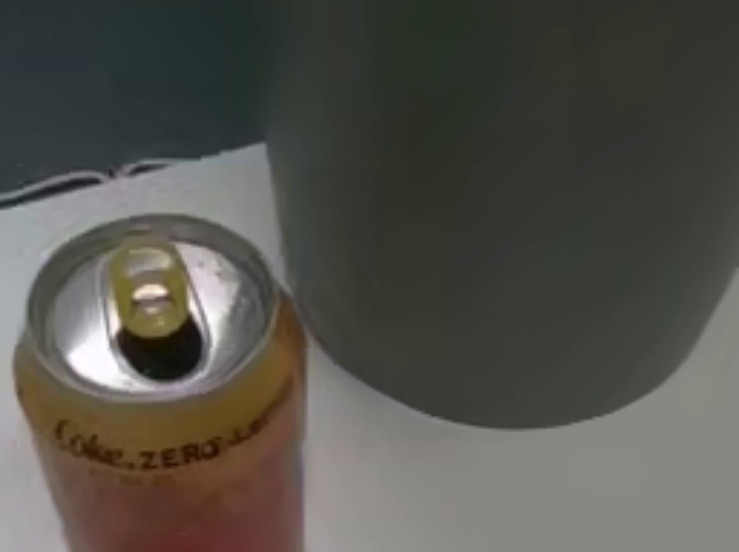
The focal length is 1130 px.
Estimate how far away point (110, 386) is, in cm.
23.2
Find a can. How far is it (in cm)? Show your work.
Location: (159, 458)
Edge pixels: (33, 441), (303, 441)
Size in pixels = 303 - 33 = 270 px
Actual size ≈ 6.1 cm
Distance from the camera = focal length * actual size / size in pixels = 1130 * 6.1 / 270 = 25.5 cm
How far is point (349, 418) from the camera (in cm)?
38.0
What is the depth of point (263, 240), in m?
0.42
